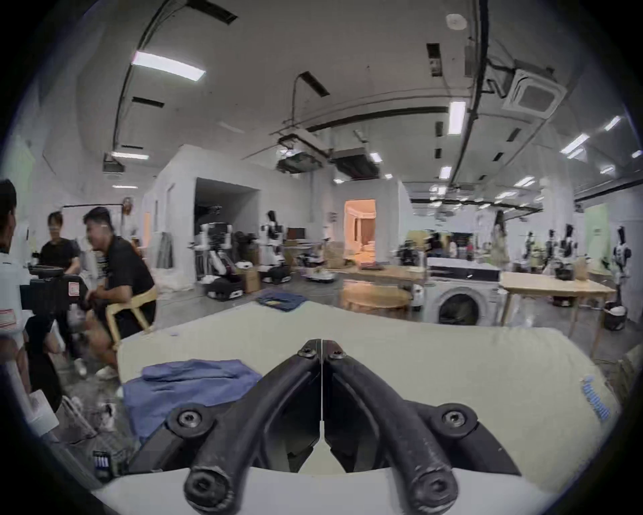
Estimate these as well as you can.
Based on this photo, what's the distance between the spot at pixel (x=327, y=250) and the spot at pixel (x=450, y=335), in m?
1.225 m
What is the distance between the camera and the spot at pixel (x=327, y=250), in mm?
1726 mm
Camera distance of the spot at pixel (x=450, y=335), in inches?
29.1 in
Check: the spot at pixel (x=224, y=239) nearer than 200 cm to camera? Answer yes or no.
no
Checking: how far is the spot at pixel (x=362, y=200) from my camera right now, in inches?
251.5 in
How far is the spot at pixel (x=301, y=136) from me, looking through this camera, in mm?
3788 mm
